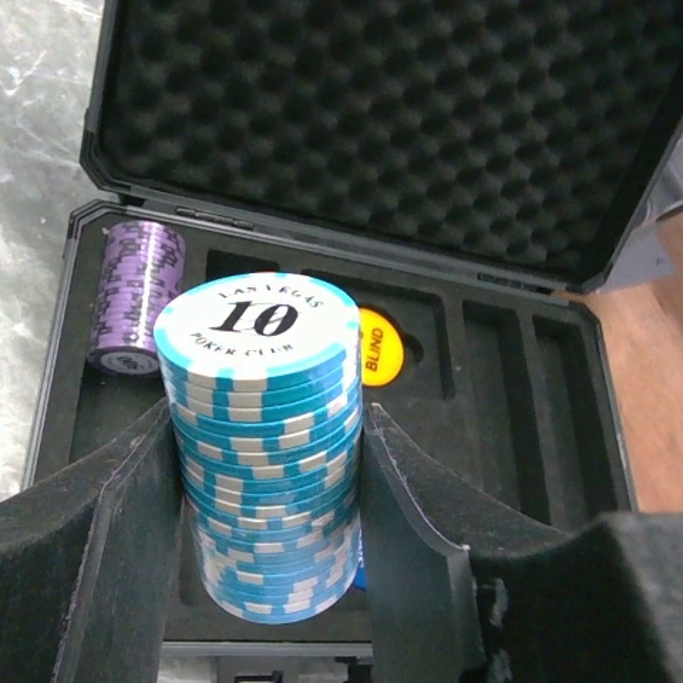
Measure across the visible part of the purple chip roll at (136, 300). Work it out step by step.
Physical size ≈ 7.4 cm
Endpoints: (123, 373), (151, 222)
Apparent size = √((151 − 123)² + (373 − 222)²) = 154 px
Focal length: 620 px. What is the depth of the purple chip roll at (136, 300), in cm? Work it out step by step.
Distance = focal length × physical size ÷ apparent size = 620 × 7.4 ÷ 154 = 29.8 cm
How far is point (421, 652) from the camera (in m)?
0.074
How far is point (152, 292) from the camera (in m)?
0.285
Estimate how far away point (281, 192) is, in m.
0.350
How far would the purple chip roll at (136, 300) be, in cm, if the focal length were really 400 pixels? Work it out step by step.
Distance = focal length × physical size ÷ apparent size = 400 × 7.4 ÷ 154 = 19.2 cm
